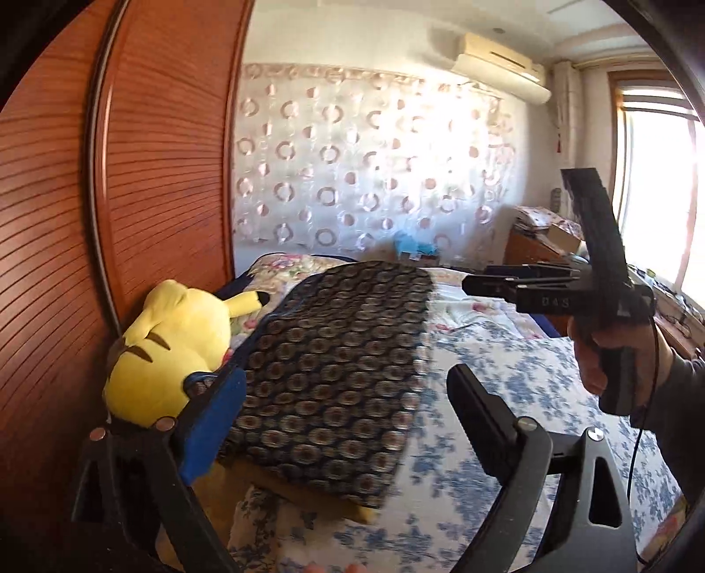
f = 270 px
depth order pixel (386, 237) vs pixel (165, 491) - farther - pixel (386, 237)
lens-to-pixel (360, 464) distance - 0.159 m
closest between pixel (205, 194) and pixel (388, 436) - pixel (388, 436)
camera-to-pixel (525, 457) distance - 0.053 m
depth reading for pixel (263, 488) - 0.188 m
